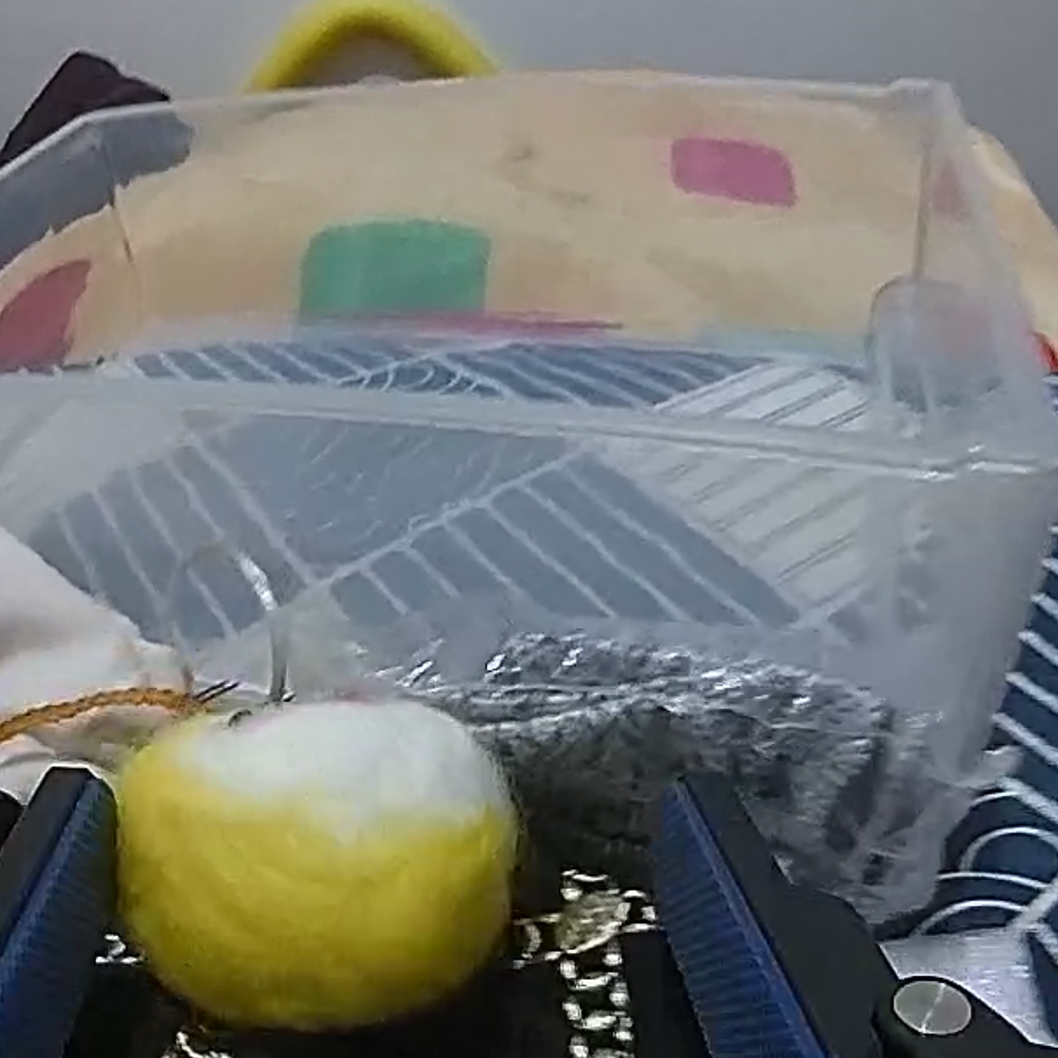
Jaw opening for the yellow felt ball at column 316, row 859 (millimeters)? Return JSON.
Answer:
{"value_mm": 42}
